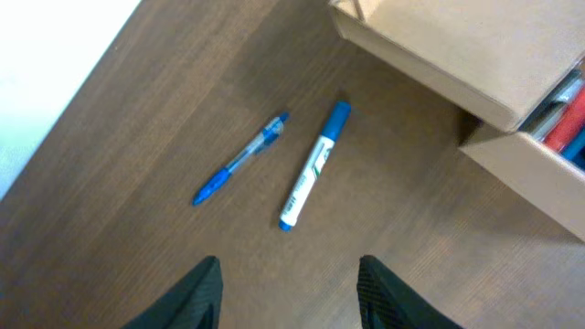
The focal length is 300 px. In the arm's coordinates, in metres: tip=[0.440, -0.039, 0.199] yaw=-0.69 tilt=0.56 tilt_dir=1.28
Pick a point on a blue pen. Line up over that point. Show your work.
Blue pen: at (271, 132)
Spot straight below the gripper: (341, 209)
Offset right in the picture ≈ -0.071 m
Offset up in the picture ≈ 0.079 m
Picture right, in the arm's axes = (cos(yaw), sin(yaw)) = (cos(-0.69), sin(-0.69)) = (0.771, -0.637)
Picture up, in the arm's axes = (-sin(yaw), cos(yaw)) = (0.637, 0.771)
Move = offset right · picture right + offset up · picture up = -0.071 · (0.771, -0.637) + 0.079 · (0.637, 0.771) = (-0.004, 0.106) m
New position = tip + move = (0.440, -0.039) + (-0.004, 0.106) = (0.436, 0.067) m
Distance to move = √((-0.004)² + 0.106²) = 0.106 m
Lined up before moving (within 0.02 m)? 0.106 ≥ 0.02, so no
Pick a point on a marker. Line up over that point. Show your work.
Marker: at (334, 126)
Spot straight below the gripper: (341, 209)
Offset right in the picture ≈ -0.005 m
Offset up in the picture ≈ 0.081 m
Picture right, in the arm's axes = (cos(yaw), sin(yaw)) = (cos(-0.69), sin(-0.69)) = (0.771, -0.637)
Picture up, in the arm's axes = (-sin(yaw), cos(yaw)) = (0.637, 0.771)
Move = offset right · picture right + offset up · picture up = -0.005 · (0.771, -0.637) + 0.081 · (0.637, 0.771) = (0.048, 0.066) m
New position = tip + move = (0.440, -0.039) + (0.048, 0.066) = (0.488, 0.027) m
Distance to move = √(0.048² + 0.066²) = 0.082 m
Lined up before moving (within 0.02 m)? 0.082 ≥ 0.02, so no
